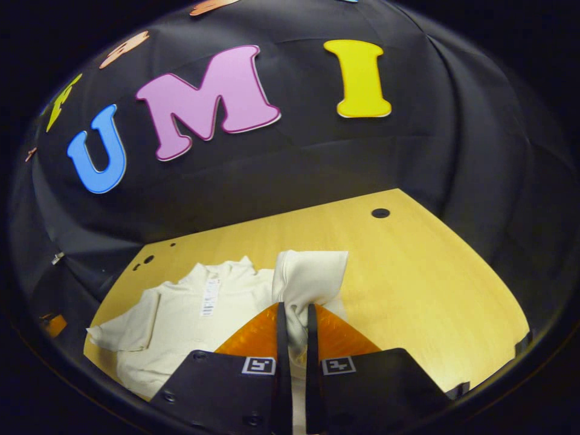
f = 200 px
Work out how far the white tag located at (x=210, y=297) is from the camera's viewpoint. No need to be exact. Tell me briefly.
Estimated at 0.36m.

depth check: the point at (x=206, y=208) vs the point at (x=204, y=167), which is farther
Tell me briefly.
The point at (x=206, y=208).

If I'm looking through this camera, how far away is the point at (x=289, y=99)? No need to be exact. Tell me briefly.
About 0.42m.

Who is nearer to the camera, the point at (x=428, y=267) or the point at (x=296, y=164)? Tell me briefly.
The point at (x=428, y=267) is nearer the lens.

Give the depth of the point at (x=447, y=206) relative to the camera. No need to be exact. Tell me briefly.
Close to 0.53m.

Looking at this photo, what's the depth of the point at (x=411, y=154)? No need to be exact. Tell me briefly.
Somewhere near 0.53m.

